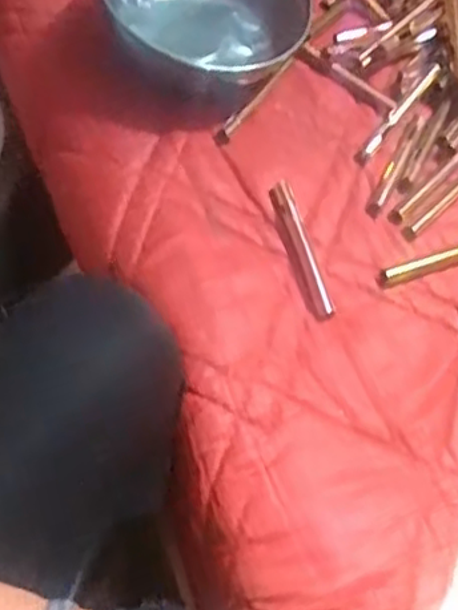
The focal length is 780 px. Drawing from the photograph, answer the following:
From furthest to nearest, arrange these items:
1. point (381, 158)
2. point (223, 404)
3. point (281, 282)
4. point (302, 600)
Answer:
1. point (381, 158)
2. point (281, 282)
3. point (223, 404)
4. point (302, 600)

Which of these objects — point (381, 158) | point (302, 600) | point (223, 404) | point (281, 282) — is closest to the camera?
point (302, 600)

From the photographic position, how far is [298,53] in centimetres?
52.4

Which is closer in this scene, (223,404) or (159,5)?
(223,404)

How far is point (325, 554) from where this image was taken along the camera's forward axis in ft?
1.22

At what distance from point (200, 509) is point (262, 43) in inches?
12.48

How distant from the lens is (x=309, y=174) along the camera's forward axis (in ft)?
1.60

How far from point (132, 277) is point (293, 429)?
0.12 metres

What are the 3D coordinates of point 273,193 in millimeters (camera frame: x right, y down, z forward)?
(27, -68, 471)

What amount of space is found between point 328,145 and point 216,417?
0.670 ft

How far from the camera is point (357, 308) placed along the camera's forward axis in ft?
1.46

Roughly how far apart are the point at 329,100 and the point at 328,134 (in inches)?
1.23

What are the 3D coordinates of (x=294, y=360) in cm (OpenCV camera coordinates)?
(3.5, 3.0, 42.2)

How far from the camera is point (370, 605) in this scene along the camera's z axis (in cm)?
36.4

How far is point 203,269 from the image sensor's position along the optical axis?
1.436ft

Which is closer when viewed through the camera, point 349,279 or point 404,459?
point 404,459

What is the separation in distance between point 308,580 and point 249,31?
0.36 m

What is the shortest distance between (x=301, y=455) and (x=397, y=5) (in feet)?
1.10

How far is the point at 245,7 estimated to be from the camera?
53.3cm

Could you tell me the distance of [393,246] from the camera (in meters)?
0.47

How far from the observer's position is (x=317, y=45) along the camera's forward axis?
53.1cm

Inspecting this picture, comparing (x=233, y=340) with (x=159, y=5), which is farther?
(x=159, y=5)

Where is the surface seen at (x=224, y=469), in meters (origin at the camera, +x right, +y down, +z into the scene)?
(-0.002, 0.082, 0.390)
